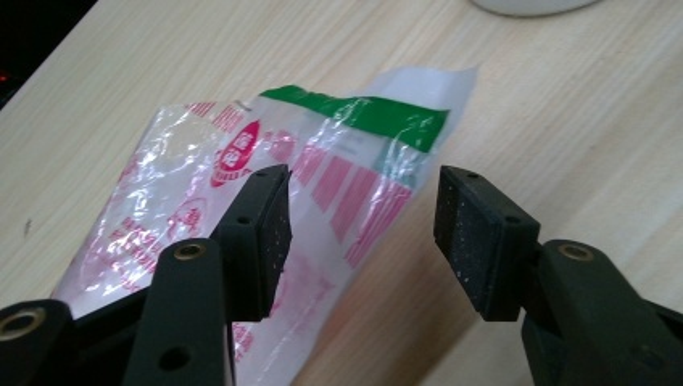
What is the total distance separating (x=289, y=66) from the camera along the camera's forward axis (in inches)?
7.67

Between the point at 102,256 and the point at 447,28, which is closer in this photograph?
the point at 102,256

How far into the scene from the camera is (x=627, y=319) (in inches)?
2.08

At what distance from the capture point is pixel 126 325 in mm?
64

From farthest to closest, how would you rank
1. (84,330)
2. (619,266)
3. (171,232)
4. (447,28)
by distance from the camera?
(447,28)
(171,232)
(619,266)
(84,330)

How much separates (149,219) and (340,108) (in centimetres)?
8.3

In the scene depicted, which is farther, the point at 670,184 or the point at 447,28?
the point at 447,28

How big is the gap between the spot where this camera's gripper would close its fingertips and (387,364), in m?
0.051

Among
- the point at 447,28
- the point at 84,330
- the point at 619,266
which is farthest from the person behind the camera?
the point at 447,28

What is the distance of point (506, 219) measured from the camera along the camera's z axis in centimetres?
7.3

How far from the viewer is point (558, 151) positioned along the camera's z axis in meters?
0.119

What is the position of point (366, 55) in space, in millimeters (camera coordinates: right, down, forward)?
(12, -68, 173)

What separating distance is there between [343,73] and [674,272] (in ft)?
0.477

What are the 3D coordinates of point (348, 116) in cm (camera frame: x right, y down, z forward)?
(0.2, -2.5, 11.2)

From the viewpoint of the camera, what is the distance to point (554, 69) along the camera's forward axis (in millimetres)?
129

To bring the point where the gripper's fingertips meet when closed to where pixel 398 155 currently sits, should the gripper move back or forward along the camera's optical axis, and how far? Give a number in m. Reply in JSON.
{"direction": "back", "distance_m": 0.018}

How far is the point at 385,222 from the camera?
3.62 inches

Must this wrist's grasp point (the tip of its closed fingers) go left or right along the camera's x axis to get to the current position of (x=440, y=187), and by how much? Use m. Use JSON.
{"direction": "right", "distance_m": 0.019}

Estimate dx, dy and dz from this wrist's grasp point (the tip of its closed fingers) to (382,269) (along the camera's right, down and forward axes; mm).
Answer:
(6, 21, 17)

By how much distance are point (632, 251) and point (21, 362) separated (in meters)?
0.139

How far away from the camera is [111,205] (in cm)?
13.6

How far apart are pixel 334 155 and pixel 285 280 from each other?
0.041 metres

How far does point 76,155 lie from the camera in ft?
0.865

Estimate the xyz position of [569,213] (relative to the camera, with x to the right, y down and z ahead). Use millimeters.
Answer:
(73, 6, 111)

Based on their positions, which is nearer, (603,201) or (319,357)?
(603,201)

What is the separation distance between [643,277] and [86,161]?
12.47 inches

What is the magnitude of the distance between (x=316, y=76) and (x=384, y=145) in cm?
9.9
